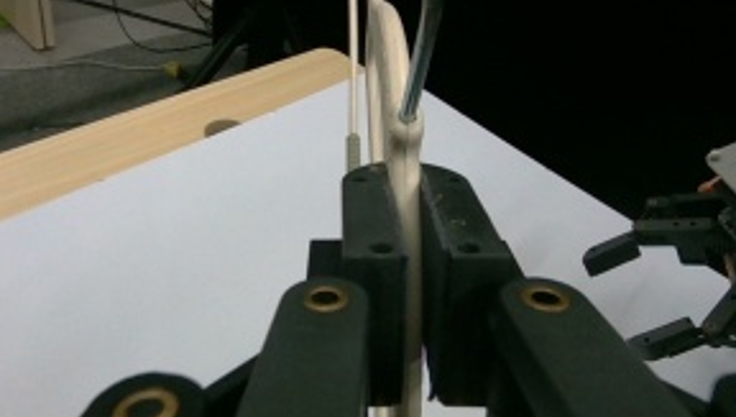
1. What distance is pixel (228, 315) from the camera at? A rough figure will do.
41 centimeters.
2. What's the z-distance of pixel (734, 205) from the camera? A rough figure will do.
36 centimeters.
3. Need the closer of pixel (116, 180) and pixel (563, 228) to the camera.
Pixel (116, 180).
